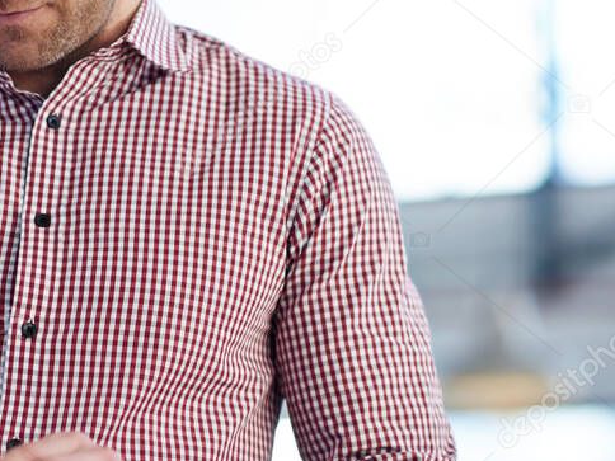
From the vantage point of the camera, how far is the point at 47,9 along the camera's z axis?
1333mm

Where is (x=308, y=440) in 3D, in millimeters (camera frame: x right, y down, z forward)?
(0, 191, 1328)

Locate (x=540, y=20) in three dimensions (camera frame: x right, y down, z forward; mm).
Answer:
(562, -508, 3522)

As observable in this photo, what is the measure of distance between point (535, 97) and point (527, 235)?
0.35 m

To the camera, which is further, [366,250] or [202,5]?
[202,5]

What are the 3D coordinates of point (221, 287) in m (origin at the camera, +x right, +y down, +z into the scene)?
(-0.08, 0.05, 1.27)

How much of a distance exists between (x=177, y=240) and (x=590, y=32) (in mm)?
2381

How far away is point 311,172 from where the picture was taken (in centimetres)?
135

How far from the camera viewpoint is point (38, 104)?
1.34 metres

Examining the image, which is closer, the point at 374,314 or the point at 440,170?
the point at 374,314

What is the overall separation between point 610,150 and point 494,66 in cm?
34

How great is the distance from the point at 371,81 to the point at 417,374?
2354 millimetres

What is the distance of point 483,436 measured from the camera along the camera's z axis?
358 cm

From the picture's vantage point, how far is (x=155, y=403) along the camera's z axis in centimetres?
123

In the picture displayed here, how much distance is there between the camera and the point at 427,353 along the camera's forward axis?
4.52 feet

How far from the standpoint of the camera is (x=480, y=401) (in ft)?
11.8

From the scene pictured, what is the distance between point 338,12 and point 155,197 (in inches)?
95.6

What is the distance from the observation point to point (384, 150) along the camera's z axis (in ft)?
12.0

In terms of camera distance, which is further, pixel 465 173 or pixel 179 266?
pixel 465 173

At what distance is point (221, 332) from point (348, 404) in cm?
13

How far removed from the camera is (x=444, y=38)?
141 inches
